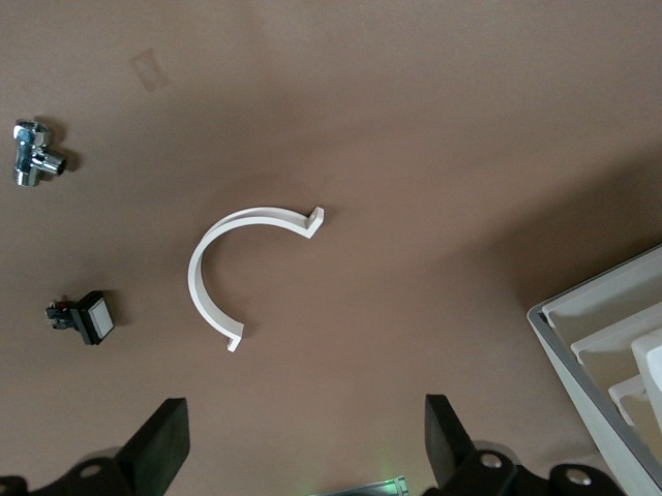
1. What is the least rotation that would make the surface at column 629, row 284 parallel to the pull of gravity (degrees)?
73
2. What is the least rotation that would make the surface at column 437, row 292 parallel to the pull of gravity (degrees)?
90
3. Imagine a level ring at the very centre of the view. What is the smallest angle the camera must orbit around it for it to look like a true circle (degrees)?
28
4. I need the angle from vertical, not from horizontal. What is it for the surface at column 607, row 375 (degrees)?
8
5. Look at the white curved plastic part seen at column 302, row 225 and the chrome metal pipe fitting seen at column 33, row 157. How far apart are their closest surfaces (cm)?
13.4
